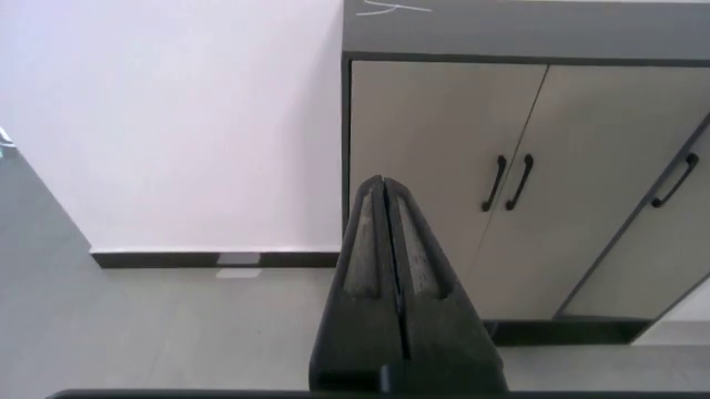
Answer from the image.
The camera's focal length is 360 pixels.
- How far does the handles @ column 520, row 185 lie from the point of view of this shot? [cm] A rough figure will do.
- around 45 cm
- The spot at pixel column 20, row 57 or the spot at pixel column 701, row 52: which one is nearer the camera?
- the spot at pixel column 701, row 52
- Report the depth value at the spot at pixel column 170, row 328. [cm] A rough figure will do.
- around 87 cm
- When you look at this picture and think about how far things are from the camera, which would you say is nearer, the spot at pixel column 662, row 136 or the spot at pixel column 249, row 166?
- the spot at pixel column 662, row 136
- i need the depth for the spot at pixel column 264, row 180
[cm] A rough figure will do.
- around 76 cm
- Quick one: depth of the spot at pixel column 26, row 82? [cm] A rough figure will do.
- around 60 cm
